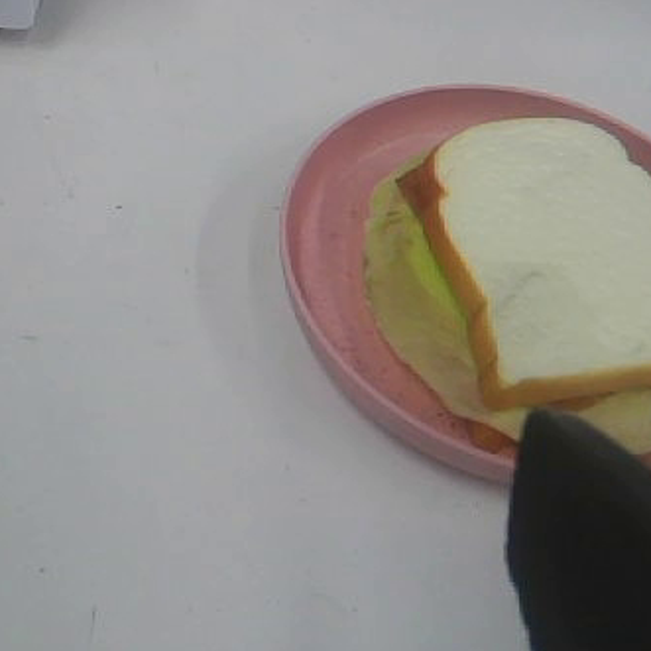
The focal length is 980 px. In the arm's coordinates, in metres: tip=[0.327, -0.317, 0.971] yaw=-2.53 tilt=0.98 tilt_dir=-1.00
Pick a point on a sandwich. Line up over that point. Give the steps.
Sandwich: pixel (535, 274)
Going straight down, the gripper lands: below the image
Offset right in the image ~ 0.138 m
Offset up in the image ~ 0.163 m
Image right, in the arm's axes = (cos(yaw), sin(yaw)) = (cos(-2.53), sin(-2.53)) = (-0.819, -0.574)
Image up, in the arm's axes = (-sin(yaw), cos(yaw)) = (0.574, -0.819)
Move = offset right * image right + offset up * image up = 0.138 * (-0.819, -0.574) + 0.163 * (0.574, -0.819) = (-0.019, -0.213) m
Goal = tip + move = (0.327, -0.317) + (-0.019, -0.213) = (0.308, -0.530) m
Distance to move = sqrt((-0.019)**2 + (-0.213)**2) = 0.214 m
Lined up before the move (within 0.02 m)? 0.214 >= 0.02, so no
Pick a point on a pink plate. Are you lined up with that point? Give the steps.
Pink plate: pixel (396, 128)
Going straight down, the gripper lands: below the image
Offset right in the image ~ 0.102 m
Offset up in the image ~ 0.271 m
Image right, in the arm's axes = (cos(yaw), sin(yaw)) = (cos(-2.53), sin(-2.53)) = (-0.819, -0.574)
Image up, in the arm's axes = (-sin(yaw), cos(yaw)) = (0.574, -0.819)
Move = offset right * image right + offset up * image up = 0.102 * (-0.819, -0.574) + 0.271 * (0.574, -0.819) = (0.072, -0.280) m
Goal = tip + move = (0.327, -0.317) + (0.072, -0.280) = (0.399, -0.597) m
Distance to move = sqrt(0.072**2 + (-0.280)**2) = 0.289 m
Lined up (within 0.02 m)? 0.289 >= 0.02, so no
